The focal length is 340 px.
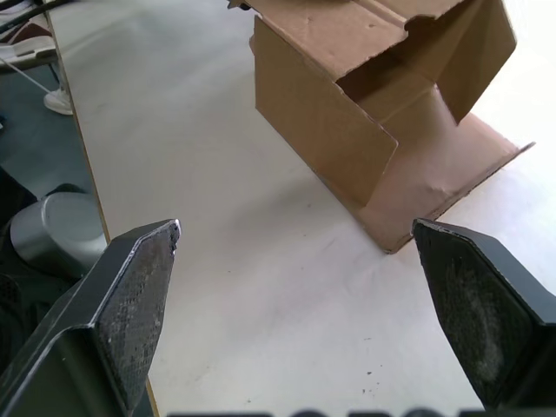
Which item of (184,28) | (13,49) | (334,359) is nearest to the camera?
(334,359)

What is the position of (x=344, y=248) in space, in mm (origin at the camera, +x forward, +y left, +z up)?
(180, -33, -22)

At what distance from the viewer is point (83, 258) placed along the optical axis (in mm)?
355

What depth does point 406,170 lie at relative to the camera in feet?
0.64

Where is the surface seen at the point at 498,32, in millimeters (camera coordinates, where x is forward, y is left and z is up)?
(172, -111, 90)

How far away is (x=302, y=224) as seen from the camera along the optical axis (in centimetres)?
19.0

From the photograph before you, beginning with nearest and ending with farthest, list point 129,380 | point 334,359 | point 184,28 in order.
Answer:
point 129,380 → point 334,359 → point 184,28

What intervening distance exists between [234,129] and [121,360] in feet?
0.59

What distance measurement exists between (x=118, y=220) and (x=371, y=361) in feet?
0.53

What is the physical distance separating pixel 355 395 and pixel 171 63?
251mm

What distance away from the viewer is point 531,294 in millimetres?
61

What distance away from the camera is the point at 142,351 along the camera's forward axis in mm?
73

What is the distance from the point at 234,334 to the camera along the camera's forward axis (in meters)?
0.17

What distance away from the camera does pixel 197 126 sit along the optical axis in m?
0.23

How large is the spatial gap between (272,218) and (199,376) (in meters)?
0.09

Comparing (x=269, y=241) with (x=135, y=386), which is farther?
(x=269, y=241)

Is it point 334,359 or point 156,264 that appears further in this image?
point 334,359

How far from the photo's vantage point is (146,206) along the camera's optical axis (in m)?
0.21

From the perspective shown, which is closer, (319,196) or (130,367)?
(130,367)

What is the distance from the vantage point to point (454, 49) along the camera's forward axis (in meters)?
0.20

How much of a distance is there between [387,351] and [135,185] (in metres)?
0.17

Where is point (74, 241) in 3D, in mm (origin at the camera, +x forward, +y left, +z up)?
(353, 219, -37)

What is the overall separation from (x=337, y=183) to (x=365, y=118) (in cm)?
5.2
